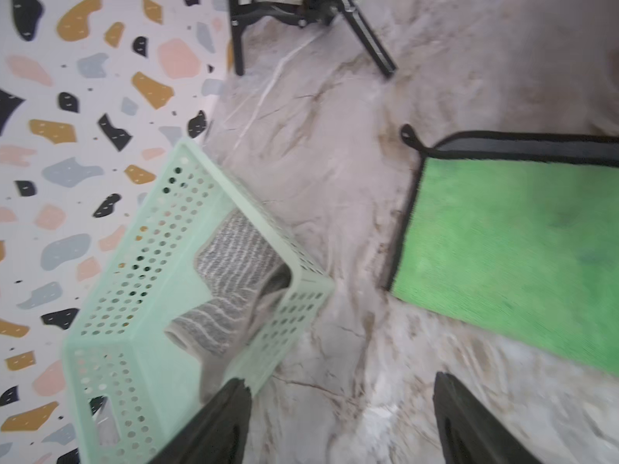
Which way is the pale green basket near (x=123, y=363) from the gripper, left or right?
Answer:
left
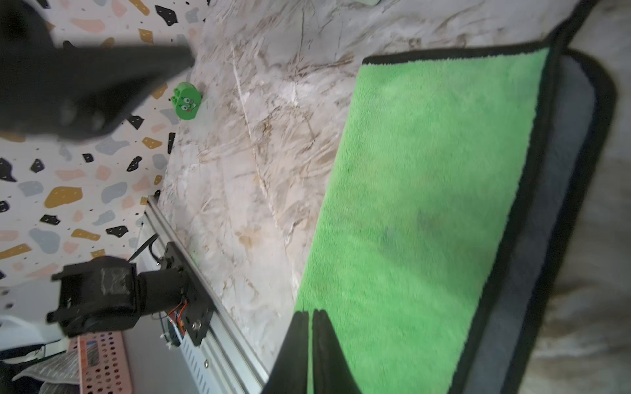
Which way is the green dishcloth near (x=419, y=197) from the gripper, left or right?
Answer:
right
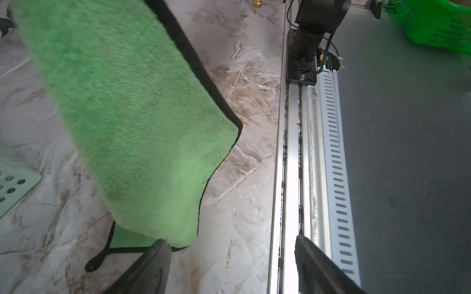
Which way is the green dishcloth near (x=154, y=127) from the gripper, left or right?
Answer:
left
